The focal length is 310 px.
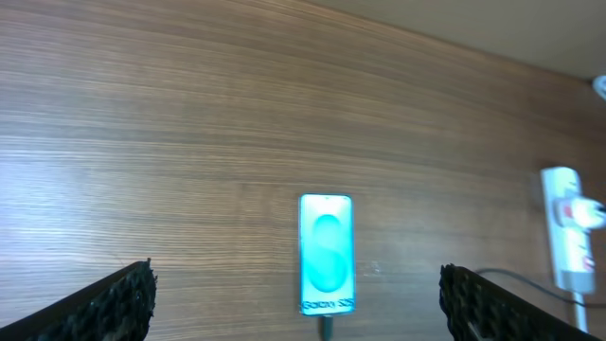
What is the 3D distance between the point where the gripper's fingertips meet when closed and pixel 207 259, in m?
0.28

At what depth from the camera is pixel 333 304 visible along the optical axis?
1.216ft

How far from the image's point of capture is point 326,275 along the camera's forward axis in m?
0.38

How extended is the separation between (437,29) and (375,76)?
0.15 m

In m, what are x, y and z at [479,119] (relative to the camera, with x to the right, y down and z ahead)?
(0.304, -0.089, 0.526)

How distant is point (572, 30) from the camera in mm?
509

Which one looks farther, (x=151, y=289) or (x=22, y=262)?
(x=22, y=262)

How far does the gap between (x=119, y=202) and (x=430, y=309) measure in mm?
416

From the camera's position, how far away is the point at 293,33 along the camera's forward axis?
1.451ft

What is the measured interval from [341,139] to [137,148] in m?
0.26

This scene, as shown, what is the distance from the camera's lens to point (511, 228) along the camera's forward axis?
49.9cm

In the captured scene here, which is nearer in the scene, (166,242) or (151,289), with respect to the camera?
(151,289)

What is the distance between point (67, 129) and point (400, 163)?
1.373 feet

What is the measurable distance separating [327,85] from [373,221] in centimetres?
20.2

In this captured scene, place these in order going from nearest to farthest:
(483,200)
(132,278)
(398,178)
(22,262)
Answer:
(132,278), (22,262), (398,178), (483,200)

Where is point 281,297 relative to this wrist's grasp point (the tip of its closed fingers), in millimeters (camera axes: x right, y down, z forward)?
(-25, 115, 266)

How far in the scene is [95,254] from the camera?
0.31 m

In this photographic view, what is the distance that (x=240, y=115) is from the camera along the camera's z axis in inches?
15.45

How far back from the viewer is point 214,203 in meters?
0.36

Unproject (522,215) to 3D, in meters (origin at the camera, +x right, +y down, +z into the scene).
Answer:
(0.369, 0.074, 0.513)

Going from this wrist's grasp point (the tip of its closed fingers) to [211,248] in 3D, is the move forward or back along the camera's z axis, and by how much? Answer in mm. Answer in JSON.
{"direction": "forward", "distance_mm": 253}

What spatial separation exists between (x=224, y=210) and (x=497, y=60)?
1.856ft

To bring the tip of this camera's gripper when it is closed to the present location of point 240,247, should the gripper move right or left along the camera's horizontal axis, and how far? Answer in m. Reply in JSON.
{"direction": "left", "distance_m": 0.073}

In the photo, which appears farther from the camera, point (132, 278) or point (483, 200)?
point (483, 200)

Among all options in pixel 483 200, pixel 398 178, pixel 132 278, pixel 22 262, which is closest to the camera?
pixel 132 278

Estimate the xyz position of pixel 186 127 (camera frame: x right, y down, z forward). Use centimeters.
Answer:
(-14.1, -5.3, 36.8)

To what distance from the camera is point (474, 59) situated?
0.55 metres
